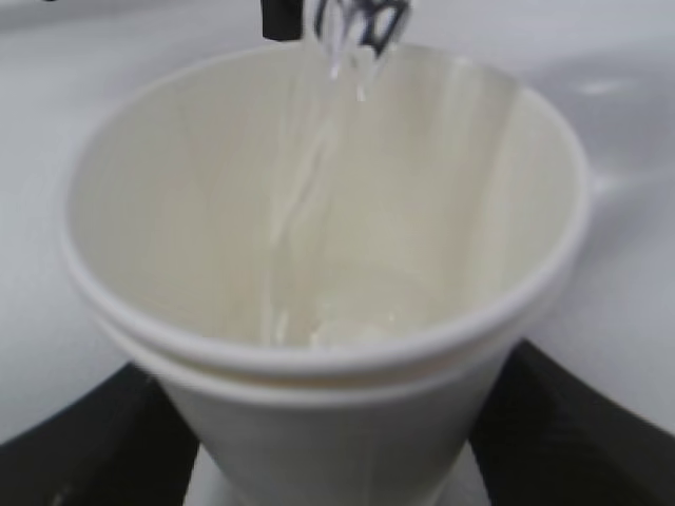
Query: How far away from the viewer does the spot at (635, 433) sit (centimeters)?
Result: 7.1
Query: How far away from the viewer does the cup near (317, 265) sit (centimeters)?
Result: 13.7
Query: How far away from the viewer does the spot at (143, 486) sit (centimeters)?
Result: 7.9
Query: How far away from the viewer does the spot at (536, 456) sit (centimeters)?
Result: 8.1
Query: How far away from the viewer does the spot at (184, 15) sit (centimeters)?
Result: 35.6
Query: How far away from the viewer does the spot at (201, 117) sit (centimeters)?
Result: 10.4
